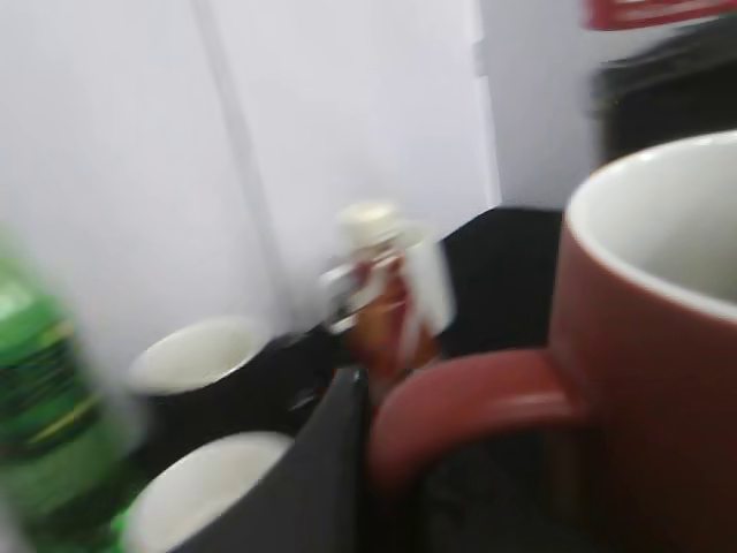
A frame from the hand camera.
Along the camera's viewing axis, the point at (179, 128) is 439 mm out.
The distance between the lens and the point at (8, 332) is 262 mm.
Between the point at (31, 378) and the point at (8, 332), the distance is 24 mm.
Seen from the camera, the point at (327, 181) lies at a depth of 571 mm.
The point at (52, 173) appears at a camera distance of 370 mm.
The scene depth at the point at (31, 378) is 269 mm.
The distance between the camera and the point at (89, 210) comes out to 390 mm.
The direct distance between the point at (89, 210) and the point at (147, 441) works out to 160 mm.
